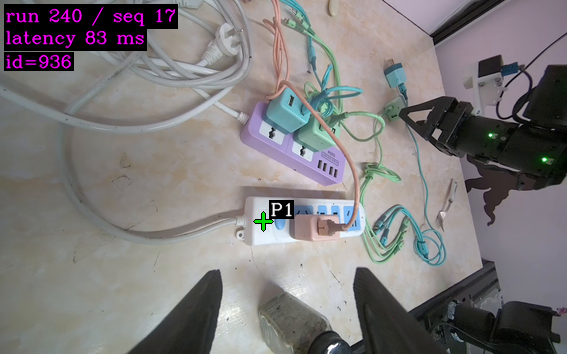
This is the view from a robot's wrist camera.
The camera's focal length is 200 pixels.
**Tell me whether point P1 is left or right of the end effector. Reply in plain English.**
With the gripper as reference, point P1 sits to the left.

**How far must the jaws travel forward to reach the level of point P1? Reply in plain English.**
The along-axis distance from the fingertips to point P1 works out to 11.5 cm.

